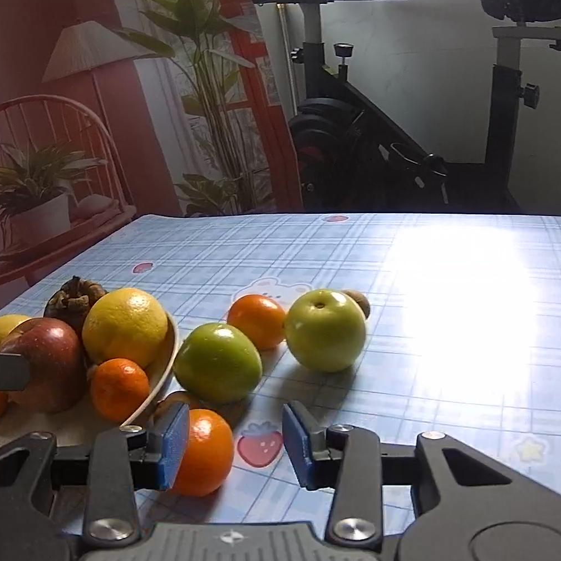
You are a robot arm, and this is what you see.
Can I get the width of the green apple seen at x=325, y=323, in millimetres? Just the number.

44

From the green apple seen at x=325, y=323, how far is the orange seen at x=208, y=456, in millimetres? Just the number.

91

